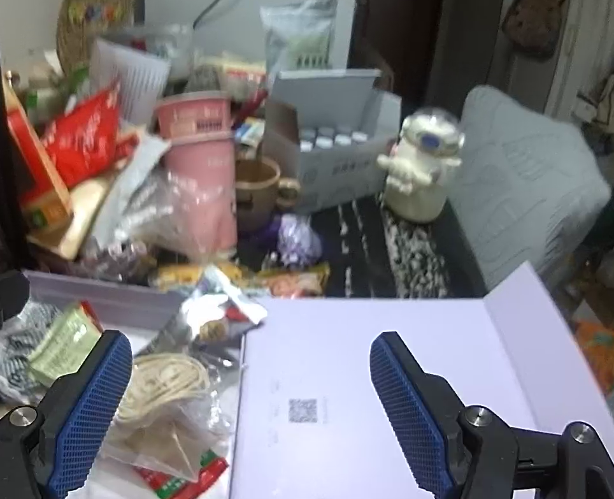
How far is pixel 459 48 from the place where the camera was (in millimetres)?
2904

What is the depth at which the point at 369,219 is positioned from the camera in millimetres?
576

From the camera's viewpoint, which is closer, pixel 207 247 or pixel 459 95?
pixel 207 247

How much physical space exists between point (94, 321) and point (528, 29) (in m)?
2.218

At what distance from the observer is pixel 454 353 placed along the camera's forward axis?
298 millimetres

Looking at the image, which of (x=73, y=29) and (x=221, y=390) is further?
(x=73, y=29)

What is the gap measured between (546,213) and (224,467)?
46.5 centimetres

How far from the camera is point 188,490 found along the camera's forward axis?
0.238 metres

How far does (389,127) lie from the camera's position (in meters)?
0.600

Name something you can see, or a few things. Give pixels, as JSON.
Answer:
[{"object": "cord coil", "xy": [164, 384]}]

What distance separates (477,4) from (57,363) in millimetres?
3456

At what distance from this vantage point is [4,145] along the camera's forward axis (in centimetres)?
26.1

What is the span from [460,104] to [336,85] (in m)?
2.940

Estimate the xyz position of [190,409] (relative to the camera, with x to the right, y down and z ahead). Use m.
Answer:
(-0.072, 0.105, 0.232)

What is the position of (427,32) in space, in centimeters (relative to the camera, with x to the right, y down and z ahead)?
(119.8, -198.8, 315.4)

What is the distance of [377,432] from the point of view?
9.45 inches

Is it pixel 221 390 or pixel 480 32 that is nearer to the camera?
pixel 221 390

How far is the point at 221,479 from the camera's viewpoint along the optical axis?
25.5cm
